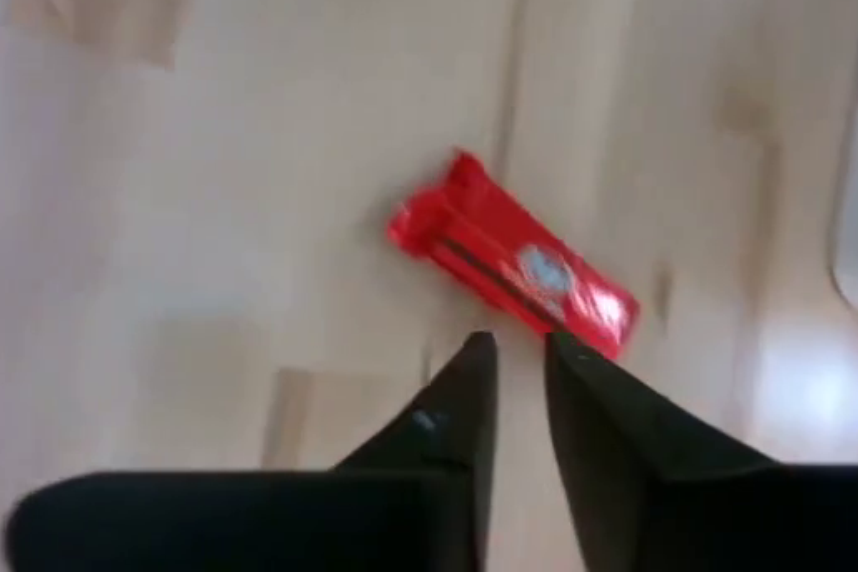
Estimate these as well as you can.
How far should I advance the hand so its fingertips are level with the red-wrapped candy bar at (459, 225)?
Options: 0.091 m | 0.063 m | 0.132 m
0.063 m
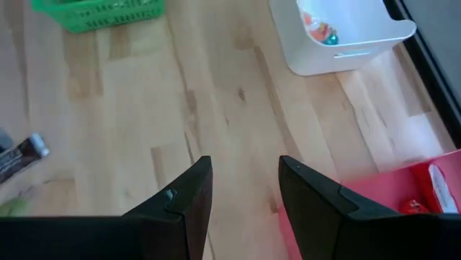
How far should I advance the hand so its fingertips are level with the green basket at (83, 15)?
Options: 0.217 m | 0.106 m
0.217 m
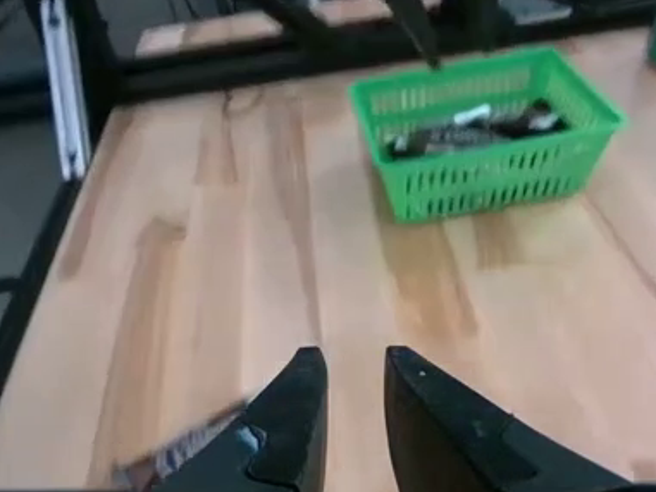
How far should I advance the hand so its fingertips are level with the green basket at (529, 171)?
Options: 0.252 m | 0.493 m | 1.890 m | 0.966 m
0.252 m
